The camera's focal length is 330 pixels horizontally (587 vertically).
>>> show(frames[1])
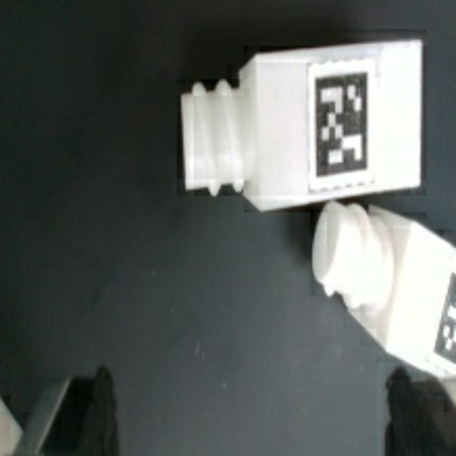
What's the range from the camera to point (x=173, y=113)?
I'd estimate 5.3 inches.
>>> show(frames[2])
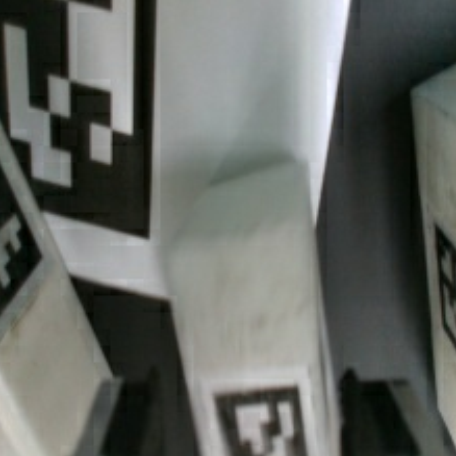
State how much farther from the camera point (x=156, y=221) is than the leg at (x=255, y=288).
Something like 1.1 inches.
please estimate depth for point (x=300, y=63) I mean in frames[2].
3.5 inches, roughly.
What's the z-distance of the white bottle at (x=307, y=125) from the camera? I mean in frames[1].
Around 4.5 inches.
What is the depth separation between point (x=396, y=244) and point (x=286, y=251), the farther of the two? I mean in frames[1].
About 0.8 inches.
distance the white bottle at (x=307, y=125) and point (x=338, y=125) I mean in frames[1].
They're about 0.5 inches apart.
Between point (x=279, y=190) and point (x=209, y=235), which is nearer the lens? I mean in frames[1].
point (x=279, y=190)
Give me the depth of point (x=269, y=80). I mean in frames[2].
It's about 3.6 inches away.
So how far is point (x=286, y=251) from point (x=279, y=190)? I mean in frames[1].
Roughly 1.5 inches.
